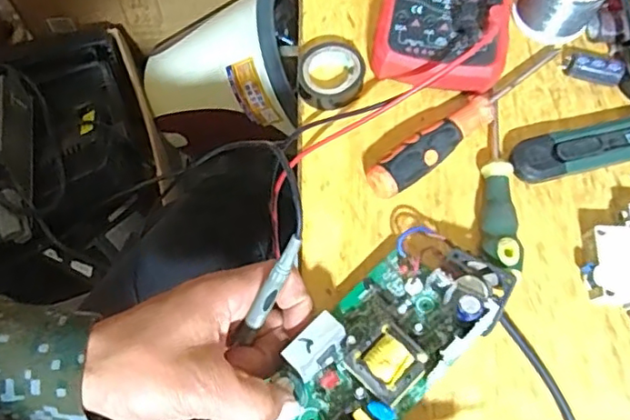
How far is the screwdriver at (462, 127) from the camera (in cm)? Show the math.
Edges: (372, 190), (561, 50)
True size across the view ≈ 15.9 cm
Size in pixels = √((561 - 372)² + (190 - 50)²) = 235 px
Focal length ≈ 580 px
Depth = focal length · true size / size in pixels = 580 · 15.9 / 235 = 39.2 cm
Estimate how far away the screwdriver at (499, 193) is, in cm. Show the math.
Edges: (495, 110), (516, 279)
True size across the view ≈ 11.1 cm
Size in pixels = √((516 - 495)² + (279 - 110)²) = 170 px
Depth = focal length · true size / size in pixels = 580 · 11.1 / 170 = 37.9 cm
